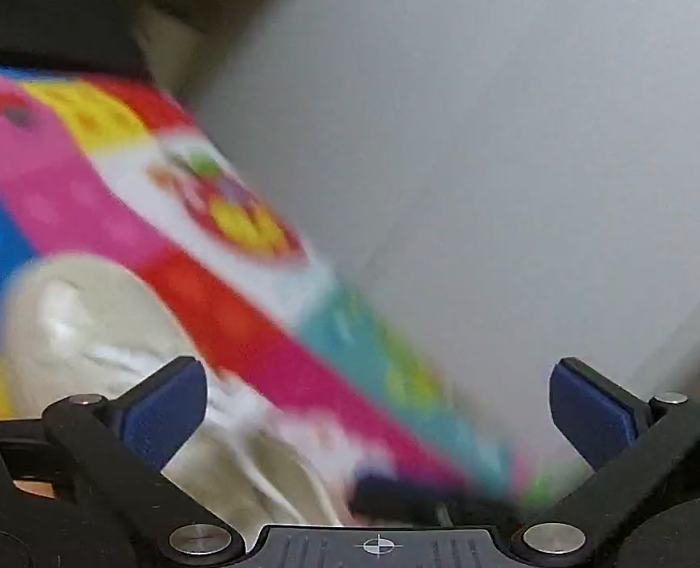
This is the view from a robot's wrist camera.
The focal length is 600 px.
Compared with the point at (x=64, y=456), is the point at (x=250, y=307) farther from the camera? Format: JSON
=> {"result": true}
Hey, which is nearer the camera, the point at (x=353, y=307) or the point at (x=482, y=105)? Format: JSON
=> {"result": "point at (x=353, y=307)"}
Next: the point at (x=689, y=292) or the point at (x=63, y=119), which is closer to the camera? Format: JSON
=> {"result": "point at (x=63, y=119)"}
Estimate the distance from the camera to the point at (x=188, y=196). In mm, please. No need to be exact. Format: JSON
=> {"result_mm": 453}
